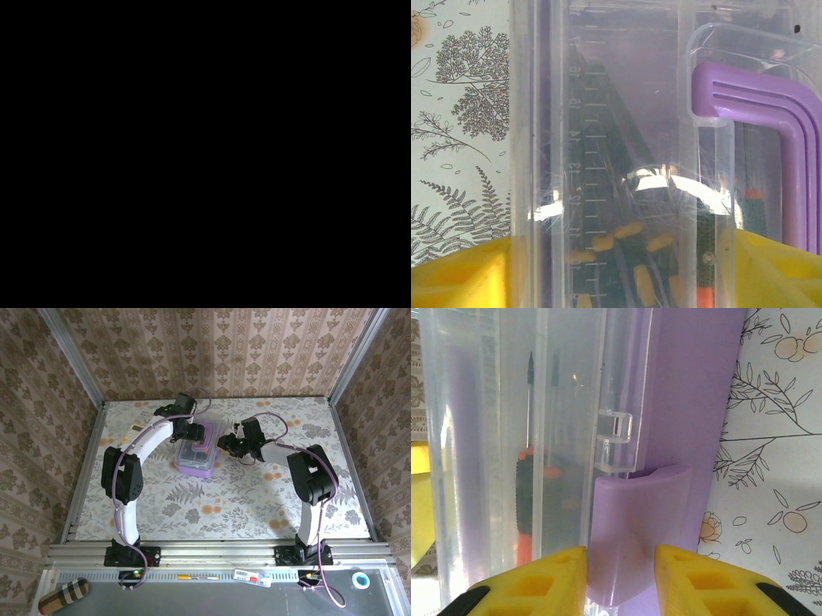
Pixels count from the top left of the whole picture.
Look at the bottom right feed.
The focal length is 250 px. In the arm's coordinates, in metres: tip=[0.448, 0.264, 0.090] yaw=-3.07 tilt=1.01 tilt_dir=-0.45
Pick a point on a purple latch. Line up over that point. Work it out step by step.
Purple latch: at (636, 513)
Going straight down, the gripper lands at: (621, 556)
Error right in the picture ≈ 0.011 m
Error up in the picture ≈ 0.018 m
Picture right, in the arm's axes = (cos(yaw), sin(yaw)) = (cos(-3.07), sin(-3.07)) = (-0.997, -0.072)
Picture up, in the arm's axes = (-sin(yaw), cos(yaw)) = (0.072, -0.997)
Move = error right · picture right + error up · picture up = 0.011 · (-0.997, -0.072) + 0.018 · (0.072, -0.997) = (-0.010, -0.019) m
New position = tip + move = (0.448, 0.264) + (-0.010, -0.019) = (0.438, 0.245) m
Distance to move = √((-0.010)² + (-0.019)²) = 0.021 m
Lined up before moving (within 0.02 m)? 0.021 ≥ 0.02, so no
